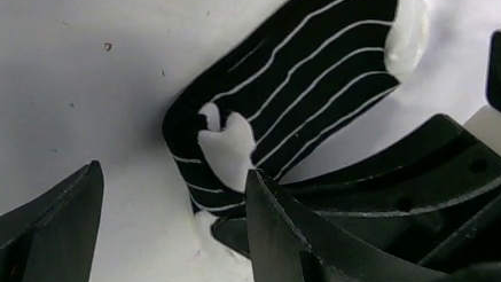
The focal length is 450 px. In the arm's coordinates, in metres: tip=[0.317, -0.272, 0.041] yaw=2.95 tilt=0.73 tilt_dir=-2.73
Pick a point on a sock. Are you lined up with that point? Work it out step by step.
Sock: pixel (336, 48)
Going straight down, the gripper lands at: (129, 139)
Error right in the picture ≈ 0.093 m
Error up in the picture ≈ 0.023 m
Picture right, in the arm's axes = (cos(yaw), sin(yaw)) = (cos(2.95), sin(2.95)) = (-0.982, 0.190)
Picture up, in the arm's axes = (-sin(yaw), cos(yaw)) = (-0.190, -0.982)
Move = error right × picture right + error up × picture up = 0.093 × (-0.982, 0.190) + 0.023 × (-0.190, -0.982) = (-0.096, -0.005) m
Target = tip + move = (0.317, -0.272) + (-0.096, -0.005) = (0.221, -0.277) m
Length of the move = √((-0.096)² + (-0.005)²) = 0.096 m
Lined up (within 0.02 m)? 0.096 ≥ 0.02, so no
